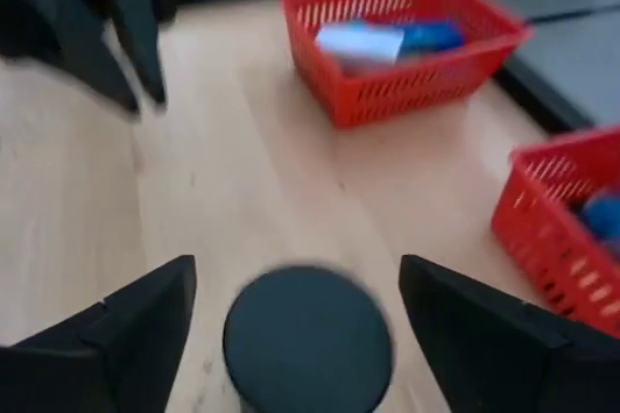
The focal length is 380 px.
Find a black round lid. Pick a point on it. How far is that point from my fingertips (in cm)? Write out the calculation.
Where the fingertips would meet: at (298, 271), depth ≈ 10.9 cm
Black round lid: at (309, 336), depth ≈ 8.9 cm
Forward = object depth − fingertip depth = 8.9 − 10.9 = -2.0 cm
Right of the fingertips ≈ 0.1 cm
Down from the fingertips ≈ 1.2 cm
Distance = √(forward² + right² + down²) = √((-2.0)² + 0.1² + 1.2²) = 2.3 cm
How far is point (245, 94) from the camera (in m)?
0.291
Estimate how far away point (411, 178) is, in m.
0.245
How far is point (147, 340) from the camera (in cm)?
7.3
